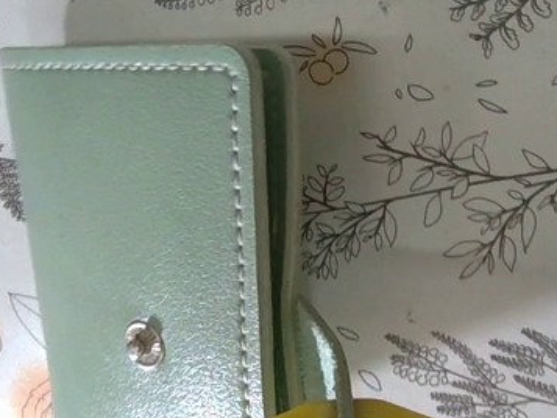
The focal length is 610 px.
Camera distance of the card holder at x=133, y=278?
=> about 12.3 centimeters
How far is the spot at x=30, y=357 from where the picture was taken?
=> about 17.2 centimeters
depth of the spot at x=208, y=367
=> about 11.8 centimeters
Is it more than 30 centimeters from the camera to the spot at x=127, y=178? Answer yes or no.
=> no
Between the spot at x=116, y=16 and the spot at x=504, y=97, which is further from where the shot was taken?
=> the spot at x=116, y=16
So how far is the spot at x=459, y=287 from the card holder at x=133, y=278?
=> about 6.6 centimeters
